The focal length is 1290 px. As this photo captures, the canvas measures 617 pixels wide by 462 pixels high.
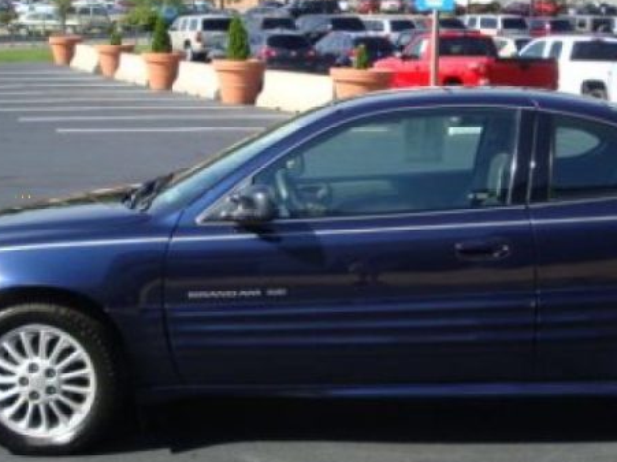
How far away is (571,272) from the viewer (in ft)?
18.3

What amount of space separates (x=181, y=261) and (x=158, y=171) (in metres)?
10.5

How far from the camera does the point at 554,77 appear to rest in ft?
76.8

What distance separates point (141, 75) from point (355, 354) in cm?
3005

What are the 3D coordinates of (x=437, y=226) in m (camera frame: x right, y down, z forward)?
(0.56, -0.02, 5.61)

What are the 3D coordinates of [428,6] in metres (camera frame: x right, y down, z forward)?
(1.81, -3.39, 19.29)

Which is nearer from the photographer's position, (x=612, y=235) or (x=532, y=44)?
(x=612, y=235)

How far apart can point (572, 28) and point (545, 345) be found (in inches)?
1636

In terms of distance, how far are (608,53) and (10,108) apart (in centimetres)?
1204

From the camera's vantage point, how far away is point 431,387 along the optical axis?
5.70 meters

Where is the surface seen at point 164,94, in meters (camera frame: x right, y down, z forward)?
(-3.38, -3.22, 30.74)

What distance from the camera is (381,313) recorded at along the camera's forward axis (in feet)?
18.4

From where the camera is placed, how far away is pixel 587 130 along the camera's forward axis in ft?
19.0

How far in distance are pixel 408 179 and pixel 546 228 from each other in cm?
67

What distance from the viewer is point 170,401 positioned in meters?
5.87

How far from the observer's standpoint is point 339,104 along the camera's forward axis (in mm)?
6026

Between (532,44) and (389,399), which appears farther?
(532,44)

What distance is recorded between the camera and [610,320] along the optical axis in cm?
562

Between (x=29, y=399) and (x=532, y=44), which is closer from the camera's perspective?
(x=29, y=399)

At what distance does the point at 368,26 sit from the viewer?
4503 cm

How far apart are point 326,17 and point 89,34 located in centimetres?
1969
